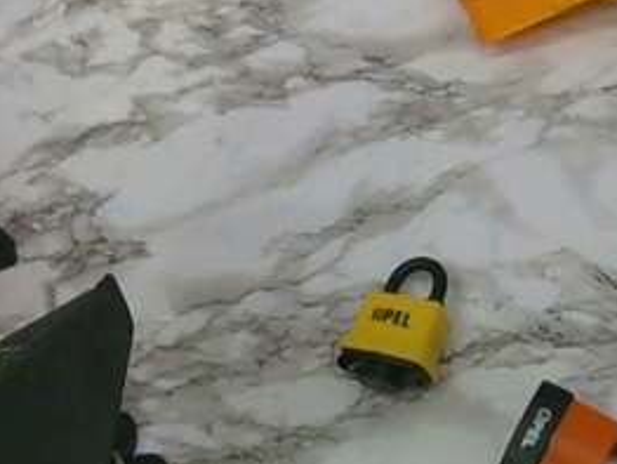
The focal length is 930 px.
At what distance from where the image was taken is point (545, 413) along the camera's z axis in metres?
0.41

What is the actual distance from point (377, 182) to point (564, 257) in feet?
0.39

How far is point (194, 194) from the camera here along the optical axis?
57.6 cm

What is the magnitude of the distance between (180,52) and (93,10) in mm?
96

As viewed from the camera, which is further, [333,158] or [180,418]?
[333,158]

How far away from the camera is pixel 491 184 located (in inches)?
19.74

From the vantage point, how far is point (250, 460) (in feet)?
1.59

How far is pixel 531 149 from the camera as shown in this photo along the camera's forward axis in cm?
50.2

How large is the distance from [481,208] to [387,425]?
0.413 feet

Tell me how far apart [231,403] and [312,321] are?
0.06 metres

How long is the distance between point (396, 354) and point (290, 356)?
0.08m

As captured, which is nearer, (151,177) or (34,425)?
(34,425)

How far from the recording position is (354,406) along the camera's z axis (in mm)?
477

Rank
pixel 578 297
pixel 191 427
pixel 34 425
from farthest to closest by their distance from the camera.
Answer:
pixel 191 427, pixel 578 297, pixel 34 425

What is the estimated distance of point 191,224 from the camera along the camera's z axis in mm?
567

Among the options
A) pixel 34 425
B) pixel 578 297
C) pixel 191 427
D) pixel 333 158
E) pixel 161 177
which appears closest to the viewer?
pixel 34 425

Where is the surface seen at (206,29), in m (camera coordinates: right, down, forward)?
(-0.069, -0.138, 0.636)

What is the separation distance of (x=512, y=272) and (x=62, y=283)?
0.906ft

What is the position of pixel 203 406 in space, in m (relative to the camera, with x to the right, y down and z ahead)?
(-0.055, 0.093, 0.509)

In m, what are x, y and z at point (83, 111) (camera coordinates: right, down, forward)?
(-0.151, -0.082, 0.644)

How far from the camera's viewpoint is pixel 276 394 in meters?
0.50

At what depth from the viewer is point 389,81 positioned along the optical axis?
0.56m

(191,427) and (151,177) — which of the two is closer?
(191,427)
